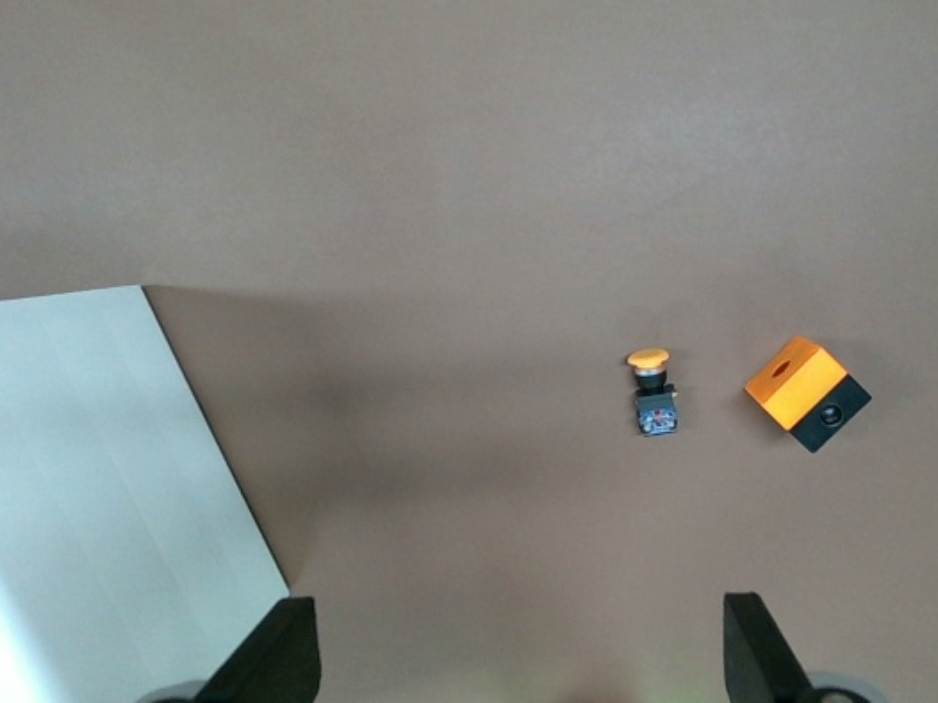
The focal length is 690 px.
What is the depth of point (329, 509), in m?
0.705
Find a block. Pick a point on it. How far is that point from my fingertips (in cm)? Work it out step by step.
Where the fingertips would meet: pixel (520, 607), depth ≈ 16.4 cm
Block: pixel (805, 389), depth ≈ 58.6 cm
Forward = object depth − fingertip depth = 58.6 − 16.4 = 42.2 cm
Right of the fingertips ≈ 21.4 cm
Down from the fingertips ≈ -3.1 cm
Straight-line distance = √(forward² + right² + down²) = √(42.2² + 21.4² + (-3.1)²) = 47.4 cm
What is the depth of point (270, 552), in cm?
71.3
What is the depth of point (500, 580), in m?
0.712
